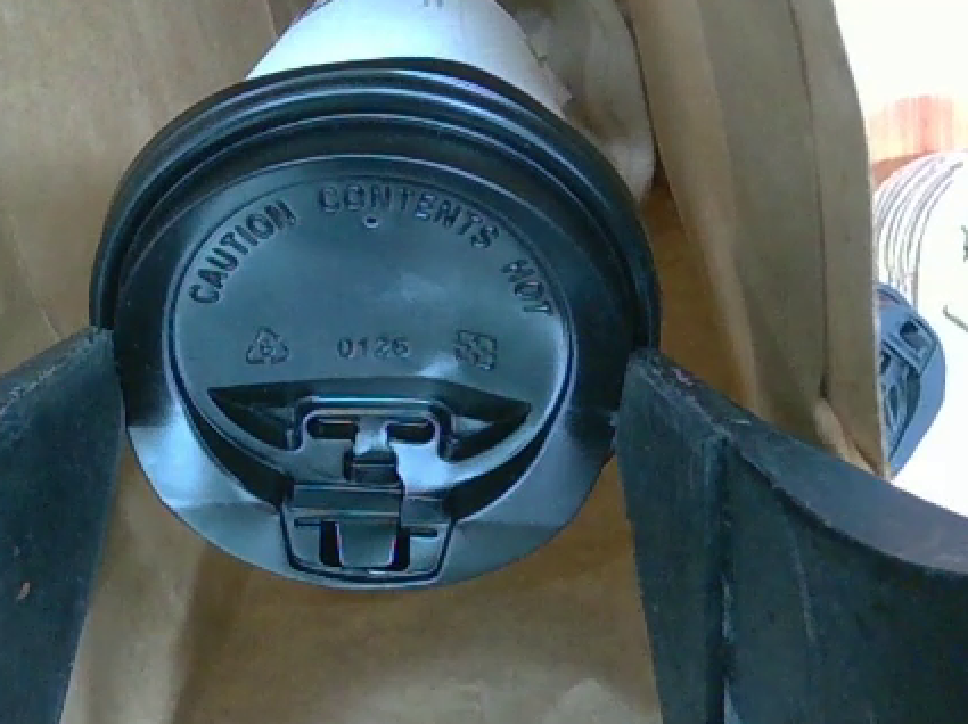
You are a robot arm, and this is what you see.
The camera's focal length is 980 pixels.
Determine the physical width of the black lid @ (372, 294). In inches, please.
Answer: Close to 3.1 in.
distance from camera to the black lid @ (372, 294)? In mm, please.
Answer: The black lid @ (372, 294) sits about 136 mm away.
